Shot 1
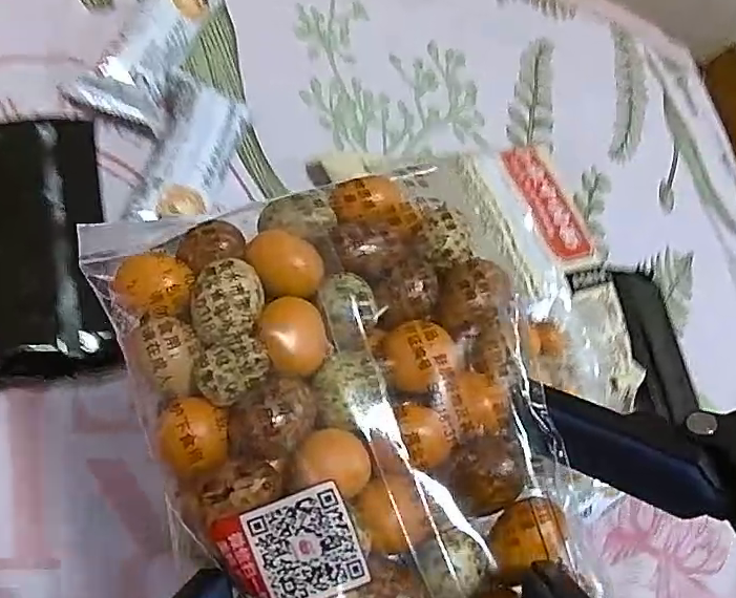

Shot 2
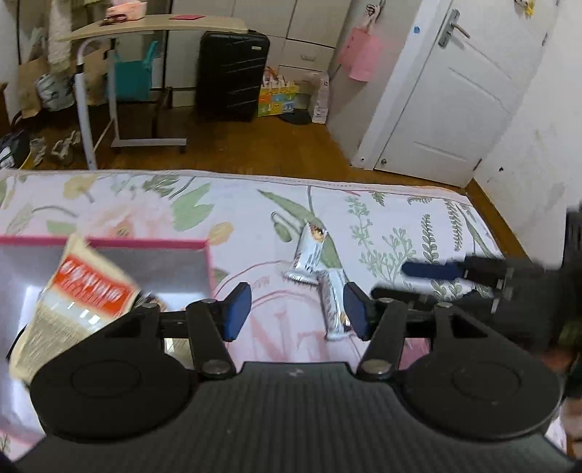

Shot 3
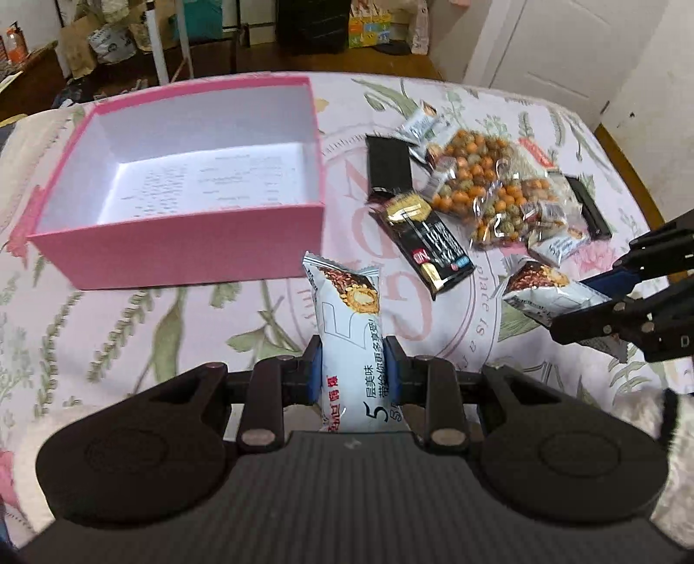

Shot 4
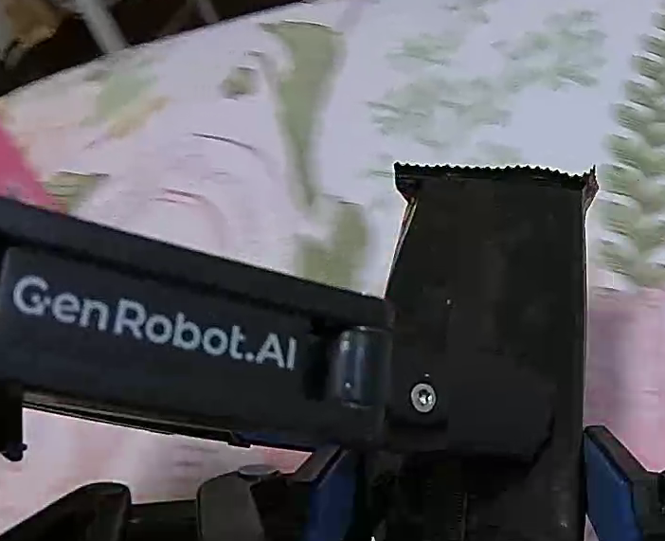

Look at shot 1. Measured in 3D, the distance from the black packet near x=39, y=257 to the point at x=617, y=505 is 12 inches.
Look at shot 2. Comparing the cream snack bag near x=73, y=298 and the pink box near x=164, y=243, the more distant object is the pink box.
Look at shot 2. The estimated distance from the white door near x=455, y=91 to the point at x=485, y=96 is 10 inches.
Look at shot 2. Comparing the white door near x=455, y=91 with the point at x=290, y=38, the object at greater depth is the point at x=290, y=38.
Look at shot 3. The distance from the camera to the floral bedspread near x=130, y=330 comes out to 10 inches.
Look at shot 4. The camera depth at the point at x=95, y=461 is 11 inches.
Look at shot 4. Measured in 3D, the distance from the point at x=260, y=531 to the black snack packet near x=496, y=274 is 3 inches.
